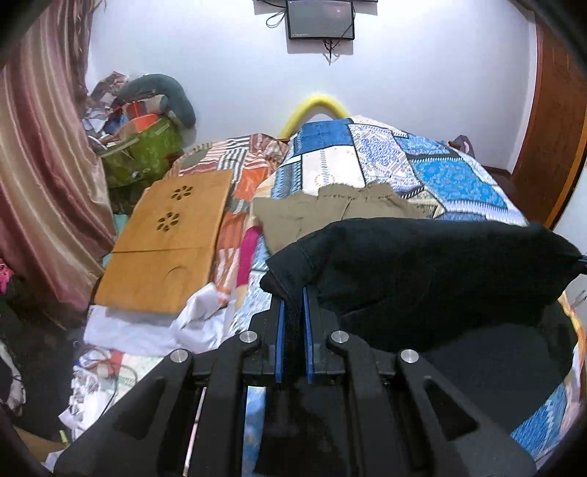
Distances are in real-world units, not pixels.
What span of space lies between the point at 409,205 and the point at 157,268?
0.59m

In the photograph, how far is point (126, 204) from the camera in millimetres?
1337

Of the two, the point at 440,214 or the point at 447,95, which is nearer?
the point at 440,214

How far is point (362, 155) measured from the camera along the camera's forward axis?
0.63 meters

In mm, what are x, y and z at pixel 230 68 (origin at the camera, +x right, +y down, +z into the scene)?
(-412, -1088, 1117)

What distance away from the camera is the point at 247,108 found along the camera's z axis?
1.34 metres

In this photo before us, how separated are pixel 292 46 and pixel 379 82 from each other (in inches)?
24.50

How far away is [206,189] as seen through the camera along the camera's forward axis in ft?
2.15

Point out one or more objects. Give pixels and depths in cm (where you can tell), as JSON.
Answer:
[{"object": "green bag", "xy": [143, 154], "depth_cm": 105.0}, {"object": "wooden lap board", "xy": [169, 242], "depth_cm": 50.5}, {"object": "patchwork bedspread", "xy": [440, 176], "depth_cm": 54.5}, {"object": "wooden door", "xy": [558, 110]}, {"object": "folded olive-brown garment", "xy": [330, 213], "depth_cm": 44.3}]

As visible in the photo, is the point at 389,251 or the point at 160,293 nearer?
the point at 389,251

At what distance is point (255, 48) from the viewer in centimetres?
103.2

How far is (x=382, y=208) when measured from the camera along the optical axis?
1.485ft

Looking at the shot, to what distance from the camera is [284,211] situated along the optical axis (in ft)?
1.48

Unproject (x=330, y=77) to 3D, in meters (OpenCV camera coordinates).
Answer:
(0.229, -1.033, 1.192)

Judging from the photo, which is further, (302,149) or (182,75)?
(182,75)

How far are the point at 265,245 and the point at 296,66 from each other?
1304 mm

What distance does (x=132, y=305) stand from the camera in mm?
387

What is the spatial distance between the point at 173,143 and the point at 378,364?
5.411 feet
